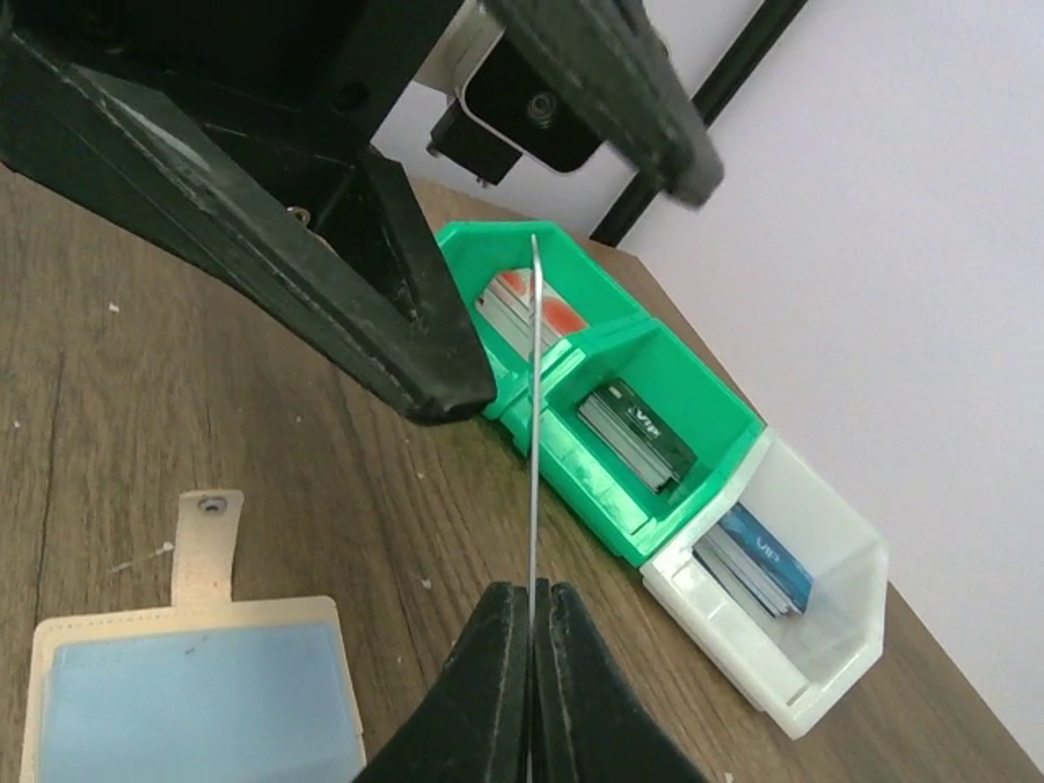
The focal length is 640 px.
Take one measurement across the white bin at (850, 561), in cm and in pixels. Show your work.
True size ≈ 12.0 cm
Opposite edges: (704, 510), (867, 670)
Size in the image = √((867 − 704)² + (670 − 510)²) = 228 px
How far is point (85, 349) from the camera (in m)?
0.296
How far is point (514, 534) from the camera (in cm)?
36.8
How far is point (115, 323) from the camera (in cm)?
31.6
